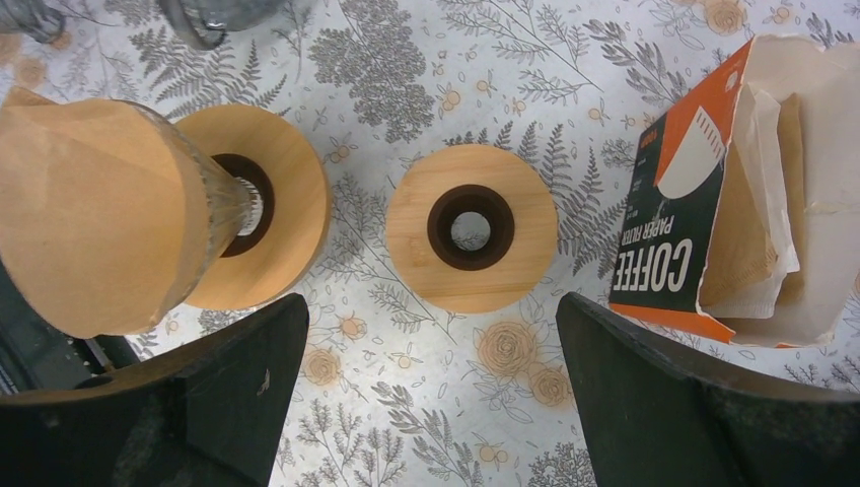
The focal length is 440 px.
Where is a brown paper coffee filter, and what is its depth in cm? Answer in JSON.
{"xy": [105, 215], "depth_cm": 16.7}
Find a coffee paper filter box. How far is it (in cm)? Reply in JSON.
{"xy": [738, 261], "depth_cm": 21.5}
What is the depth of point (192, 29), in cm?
32.1
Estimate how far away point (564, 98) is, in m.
0.336
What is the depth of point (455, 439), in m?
0.322
